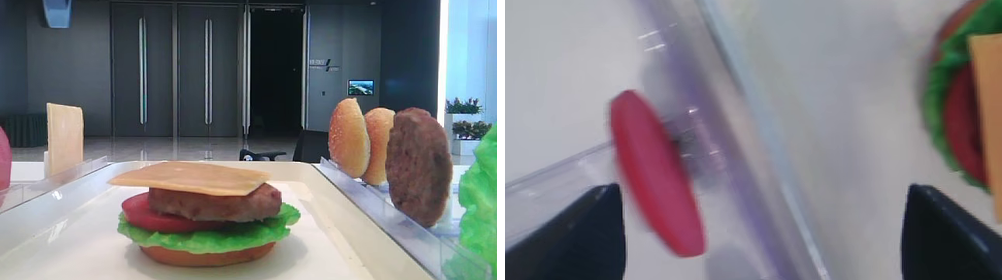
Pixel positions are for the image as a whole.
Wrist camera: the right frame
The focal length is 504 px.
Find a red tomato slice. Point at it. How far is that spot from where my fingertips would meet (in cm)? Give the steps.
Where the fingertips would meet: at (765, 204), depth ≈ 12.1 cm
Red tomato slice: at (656, 172), depth ≈ 21.3 cm
Ahead = object depth - fingertip depth = 21.3 - 12.1 = 9.2 cm
Right of the fingertips ≈ -4.5 cm
Down from the fingertips ≈ 0.8 cm
Distance = √(ahead² + right² + down²) = √(9.2² + (-4.5)² + 0.8²) = 10.3 cm
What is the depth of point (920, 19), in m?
0.267
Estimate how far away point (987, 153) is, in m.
0.228
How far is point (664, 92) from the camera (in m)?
0.268
